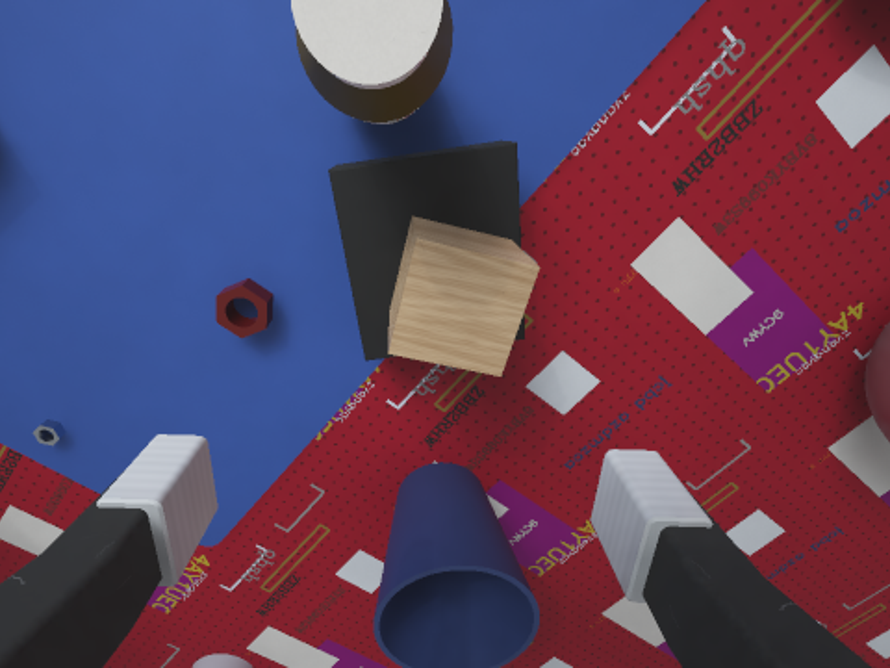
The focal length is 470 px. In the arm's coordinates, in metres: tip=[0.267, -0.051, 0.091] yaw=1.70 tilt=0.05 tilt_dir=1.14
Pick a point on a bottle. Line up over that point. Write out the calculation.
Bottle: pixel (373, 52)
Going straight down, the gripper lands at: (400, 328)
Gap right in the image: about -0.007 m
Gap up in the image: about 0.083 m
Image right, in the arm's axes = (cos(yaw), sin(yaw)) = (cos(1.70), sin(1.70)) = (-0.129, 0.992)
Image up, in the arm's axes = (-sin(yaw), cos(yaw)) = (-0.992, -0.129)
Move = gap right * image right + gap up * image up = -0.007 * (-0.129, 0.992) + 0.083 * (-0.992, -0.129) = (-0.081, -0.018) m
Target = tip + move = (0.267, -0.051) + (-0.081, -0.018) = (0.186, -0.069) m
Distance to move = sqrt((-0.081)^2 + (-0.018)^2) = 0.083 m
Lined up already (within 0.02 m)? 0.083 >= 0.02, so no
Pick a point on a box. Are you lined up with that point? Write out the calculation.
Box: pixel (423, 193)
Going straight down, the gripper lands at: (400, 328)
Gap right in the image: about 0.010 m
Gap up in the image: about 0.043 m
Image right, in the arm's axes = (cos(yaw), sin(yaw)) = (cos(1.70), sin(1.70)) = (-0.129, 0.992)
Image up, in the arm's axes = (-sin(yaw), cos(yaw)) = (-0.992, -0.129)
Move = gap right * image right + gap up * image up = 0.010 * (-0.129, 0.992) + 0.043 * (-0.992, -0.129) = (-0.044, 0.004) m
Target = tip + move = (0.267, -0.051) + (-0.044, 0.004) = (0.223, -0.047) m
Distance to move = sqrt((-0.044)^2 + 0.004^2) = 0.044 m
Lined up (within 0.02 m)? 0.044 >= 0.02, so no
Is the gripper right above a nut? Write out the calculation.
Nut: pixel (236, 318)
Going straight down, the gripper lands at: (400, 328)
Gap right in the image: about -0.086 m
Gap up in the image: about -0.027 m (measured in the arm's xy plane; from this camera angle, the point appears above the landing spot)
Image right, in the arm's axes = (cos(yaw), sin(yaw)) = (cos(1.70), sin(1.70)) = (-0.129, 0.992)
Image up, in the arm's axes = (-sin(yaw), cos(yaw)) = (-0.992, -0.129)
Move = gap right * image right + gap up * image up = -0.086 * (-0.129, 0.992) + (-0.027) * (-0.992, -0.129) = (0.038, -0.082) m
Target = tip + move = (0.267, -0.051) + (0.038, -0.082) = (0.305, -0.133) m
Distance to move = sqrt(0.038^2 + (-0.082)^2) = 0.090 m
Lined up (within 0.02 m)? 0.090 >= 0.02, so no
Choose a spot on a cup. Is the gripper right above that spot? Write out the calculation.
Cup: pixel (457, 602)
Going straight down, the gripper lands at: (400, 328)
Gap right in the image: about 0.038 m
Gap up in the image: about -0.189 m
Image right, in the arm's axes = (cos(yaw), sin(yaw)) = (cos(1.70), sin(1.70)) = (-0.129, 0.992)
Image up, in the arm's axes = (-sin(yaw), cos(yaw)) = (-0.992, -0.129)
Move = gap right * image right + gap up * image up = 0.038 * (-0.129, 0.992) + (-0.189) * (-0.992, -0.129) = (0.183, 0.062) m
Target = tip + move = (0.267, -0.051) + (0.183, 0.062) = (0.450, 0.011) m
Distance to move = sqrt(0.183^2 + 0.062^2) = 0.193 m
Lined up (within 0.02 m)? 0.193 >= 0.02, so no
